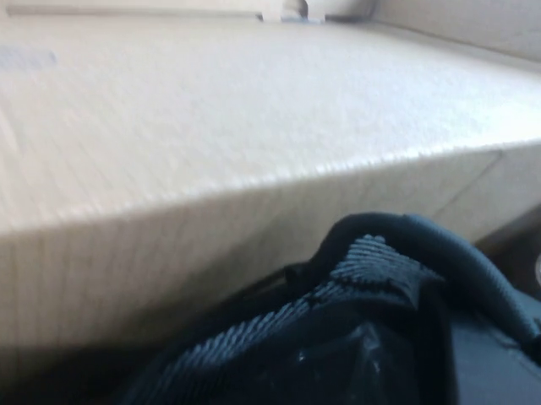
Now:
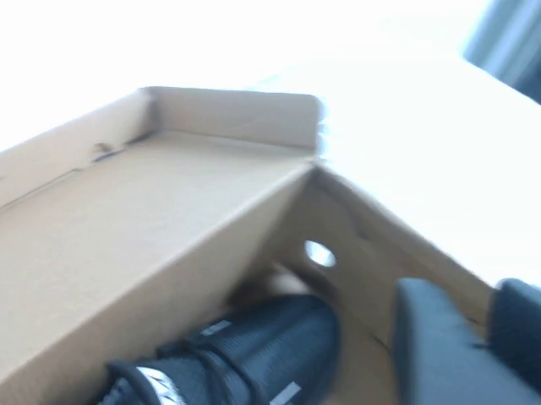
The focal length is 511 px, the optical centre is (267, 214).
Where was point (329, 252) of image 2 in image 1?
out of view
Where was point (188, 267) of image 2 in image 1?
[485, 179]
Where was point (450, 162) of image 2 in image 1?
out of view
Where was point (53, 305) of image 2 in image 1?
[278, 122]
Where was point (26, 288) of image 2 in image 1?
[215, 87]
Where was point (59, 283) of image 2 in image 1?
[280, 99]
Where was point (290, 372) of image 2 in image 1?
out of view
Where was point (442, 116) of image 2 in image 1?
out of view
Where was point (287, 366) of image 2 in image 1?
out of view
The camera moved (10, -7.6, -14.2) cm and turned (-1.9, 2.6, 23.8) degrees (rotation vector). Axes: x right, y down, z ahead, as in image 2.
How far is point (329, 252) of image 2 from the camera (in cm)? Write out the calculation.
In image 1: out of view, so can't triangulate
Estimated depth ≈ 41.2 cm
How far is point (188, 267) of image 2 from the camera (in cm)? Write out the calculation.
In image 1: (485, 179)
Lens distortion: small
Corrected for the turn = (485, 179) rotated by (1.9, -2.6, -23.8) degrees = (424, 84)
Parallax in x = 424 - 188 = 236 px
Pixels from centre = 424 - 267 = 157 px
Depth = (focal length * move right - pixels from centre * move ahead) / parallax = (511 * 10 - 157 * (-14.2)) / 236 = (5110 - (-2229.4)) / 236 = 7339.4 / 236 = 31.1 cm
